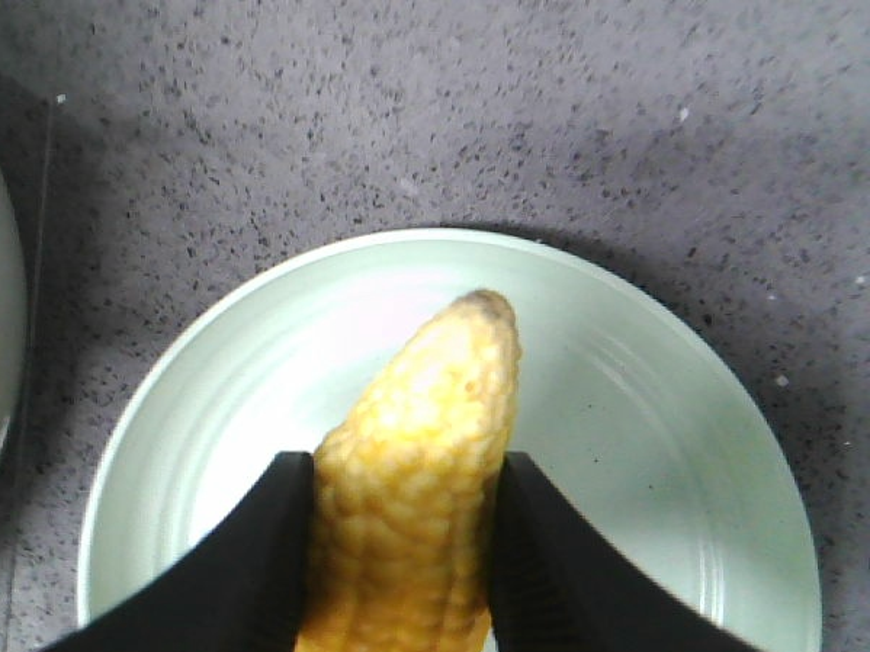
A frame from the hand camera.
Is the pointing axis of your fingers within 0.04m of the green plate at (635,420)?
No.
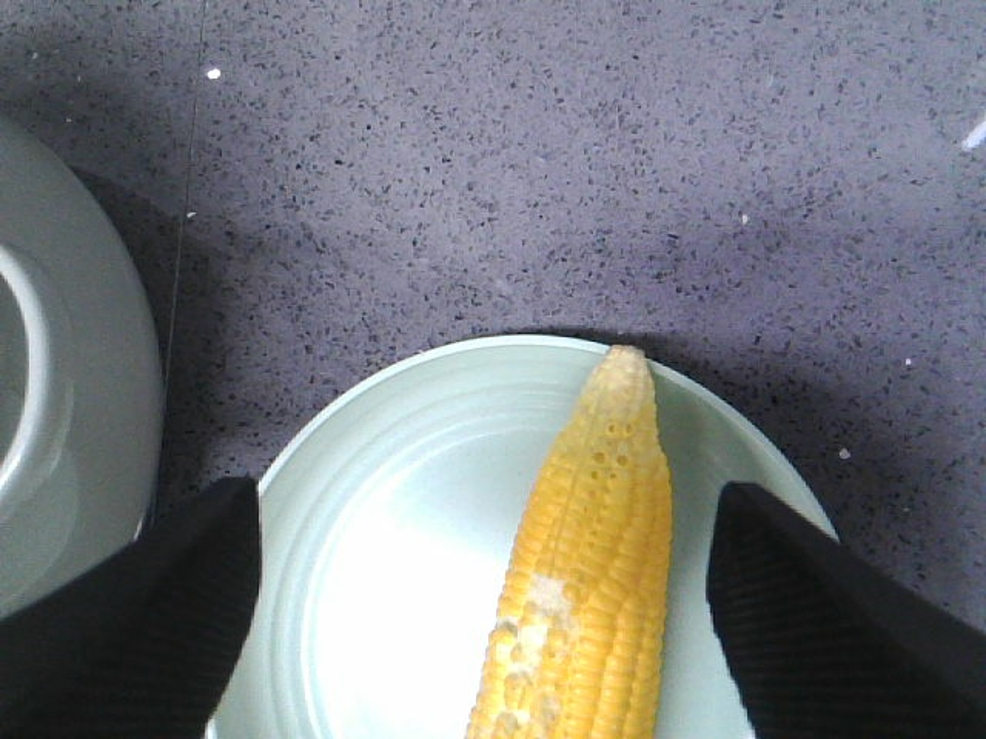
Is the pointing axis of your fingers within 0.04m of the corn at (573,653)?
No.
